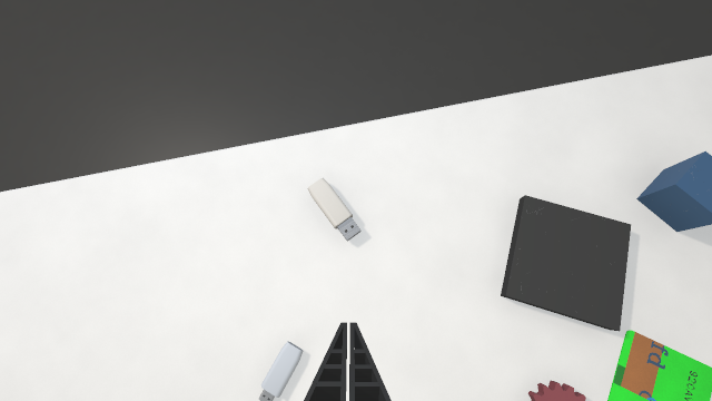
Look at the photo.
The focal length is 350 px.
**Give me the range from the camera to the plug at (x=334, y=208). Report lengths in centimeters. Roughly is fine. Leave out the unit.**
24

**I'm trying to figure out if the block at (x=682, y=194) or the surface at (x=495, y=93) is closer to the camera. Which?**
block at (x=682, y=194)

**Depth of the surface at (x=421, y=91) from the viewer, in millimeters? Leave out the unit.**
1169

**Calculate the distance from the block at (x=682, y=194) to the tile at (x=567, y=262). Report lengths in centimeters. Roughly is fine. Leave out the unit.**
8

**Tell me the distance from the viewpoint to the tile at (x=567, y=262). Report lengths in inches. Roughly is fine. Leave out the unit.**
9

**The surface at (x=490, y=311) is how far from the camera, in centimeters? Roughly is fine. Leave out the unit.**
23

